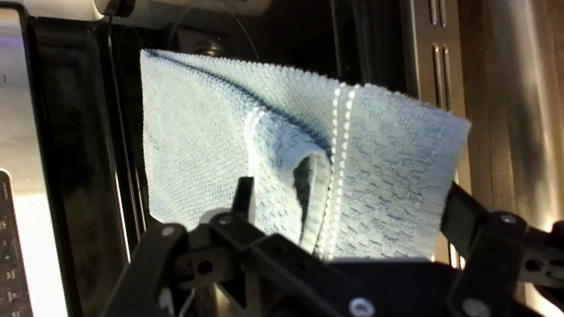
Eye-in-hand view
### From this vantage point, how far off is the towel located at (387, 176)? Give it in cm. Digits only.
16.4

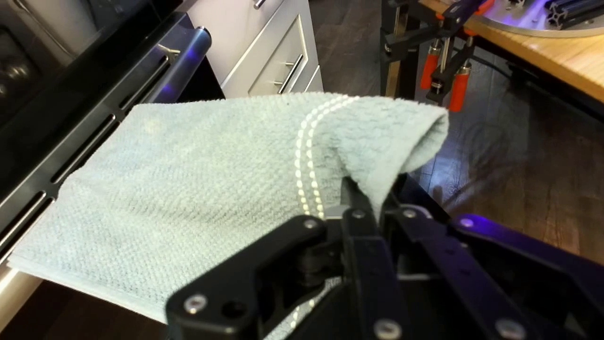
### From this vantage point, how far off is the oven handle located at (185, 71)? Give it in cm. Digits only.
47.7

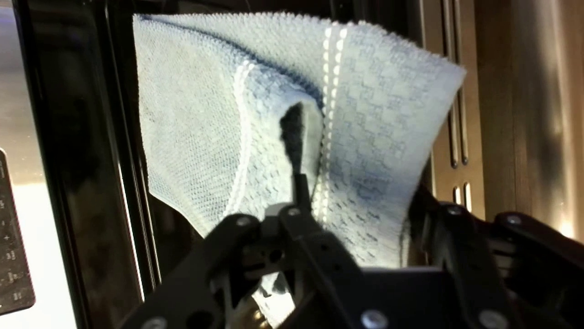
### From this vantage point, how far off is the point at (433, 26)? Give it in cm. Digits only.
19.8

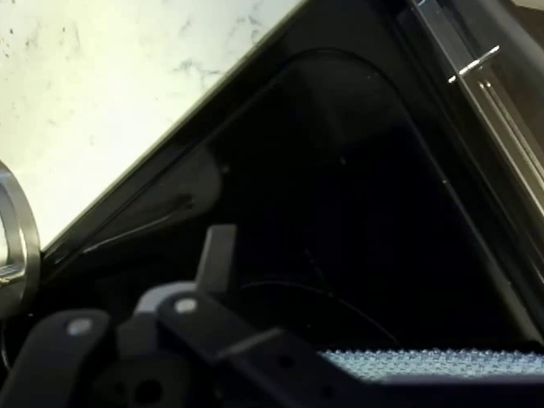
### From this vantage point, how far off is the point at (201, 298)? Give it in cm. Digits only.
12.2

